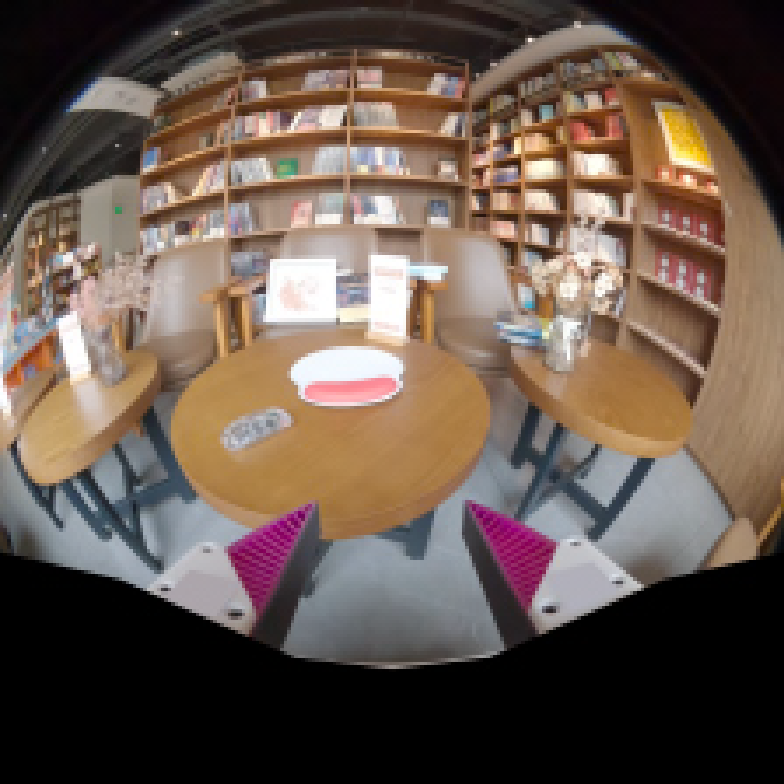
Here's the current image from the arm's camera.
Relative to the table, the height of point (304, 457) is 0 in.
